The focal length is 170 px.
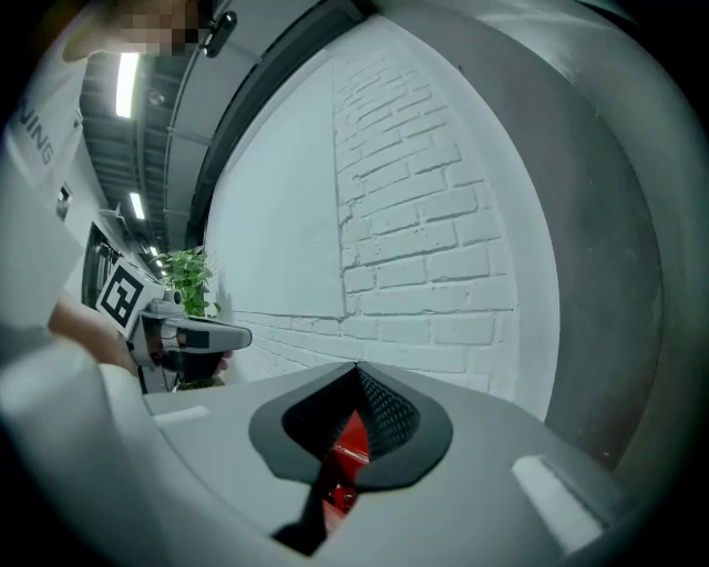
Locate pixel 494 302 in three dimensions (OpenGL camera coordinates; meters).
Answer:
(0.248, -0.040, -0.247)

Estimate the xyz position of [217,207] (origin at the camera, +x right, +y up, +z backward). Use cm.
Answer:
(-177.9, 93.9, -170.5)

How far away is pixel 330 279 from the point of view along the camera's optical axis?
0.47 meters

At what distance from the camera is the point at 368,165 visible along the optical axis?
40.3 cm

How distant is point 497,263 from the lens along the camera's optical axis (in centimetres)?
24.4

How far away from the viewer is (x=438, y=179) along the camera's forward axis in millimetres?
303

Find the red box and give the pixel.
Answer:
(349, 440)

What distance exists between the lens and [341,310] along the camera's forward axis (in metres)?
0.45

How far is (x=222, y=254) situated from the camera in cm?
131.5

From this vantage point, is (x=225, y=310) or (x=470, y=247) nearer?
(x=470, y=247)

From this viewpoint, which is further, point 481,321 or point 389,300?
point 389,300

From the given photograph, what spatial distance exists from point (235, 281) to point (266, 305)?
52.3 cm

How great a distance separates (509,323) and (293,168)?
864 millimetres

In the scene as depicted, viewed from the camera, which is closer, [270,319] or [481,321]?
[481,321]

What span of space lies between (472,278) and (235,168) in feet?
6.87

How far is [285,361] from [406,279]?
59.8cm

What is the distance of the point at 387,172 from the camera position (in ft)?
1.22

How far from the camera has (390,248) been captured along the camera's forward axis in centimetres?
36.9
